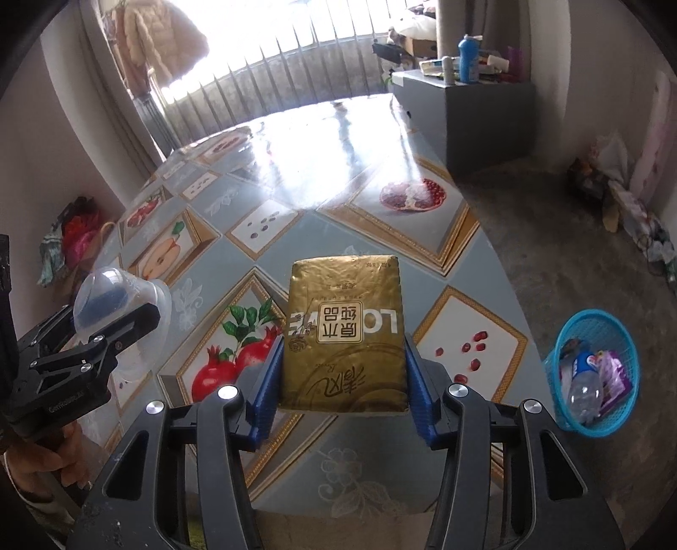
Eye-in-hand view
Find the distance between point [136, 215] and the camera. 14.6 in
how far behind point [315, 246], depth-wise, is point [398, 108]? 6.0 in
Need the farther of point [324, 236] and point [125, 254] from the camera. point [125, 254]
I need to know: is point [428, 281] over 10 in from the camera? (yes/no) no
